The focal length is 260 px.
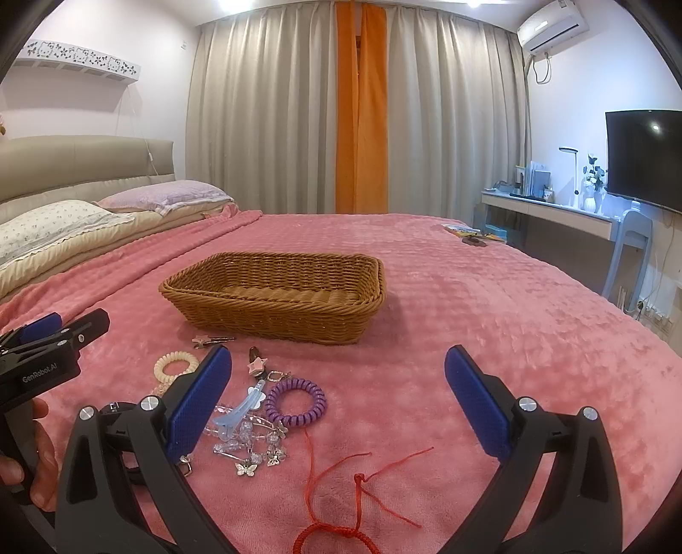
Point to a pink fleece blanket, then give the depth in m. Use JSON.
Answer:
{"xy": [489, 323], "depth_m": 0.321}

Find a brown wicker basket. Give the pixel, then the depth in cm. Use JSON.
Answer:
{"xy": [273, 315], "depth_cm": 27.2}

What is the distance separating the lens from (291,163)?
1932 millimetres

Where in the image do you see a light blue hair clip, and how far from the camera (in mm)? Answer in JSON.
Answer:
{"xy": [239, 411], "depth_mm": 190}

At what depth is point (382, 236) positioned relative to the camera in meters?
0.861

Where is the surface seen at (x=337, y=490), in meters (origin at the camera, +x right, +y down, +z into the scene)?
(-0.001, 0.137, 0.127)

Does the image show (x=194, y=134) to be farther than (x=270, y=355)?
Yes

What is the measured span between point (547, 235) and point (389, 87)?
1.756m

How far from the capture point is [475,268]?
0.552m

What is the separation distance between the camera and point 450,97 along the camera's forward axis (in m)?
1.684

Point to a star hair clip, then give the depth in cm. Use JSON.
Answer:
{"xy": [256, 365], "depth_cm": 23.7}

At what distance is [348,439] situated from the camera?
0.169 meters

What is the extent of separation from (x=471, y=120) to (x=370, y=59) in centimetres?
99.6

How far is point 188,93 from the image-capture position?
170.6 centimetres

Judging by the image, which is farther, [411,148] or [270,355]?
[411,148]

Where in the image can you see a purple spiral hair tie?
[294, 403]

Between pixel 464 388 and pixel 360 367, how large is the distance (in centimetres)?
17.4

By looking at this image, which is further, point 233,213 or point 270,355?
point 233,213

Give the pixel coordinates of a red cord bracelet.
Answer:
[337, 530]

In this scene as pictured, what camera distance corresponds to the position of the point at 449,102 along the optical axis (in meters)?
1.703

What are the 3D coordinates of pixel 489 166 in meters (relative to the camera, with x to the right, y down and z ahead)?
(1.281, -0.945, 1.851)

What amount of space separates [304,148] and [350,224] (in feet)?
3.818

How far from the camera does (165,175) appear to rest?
4.714ft
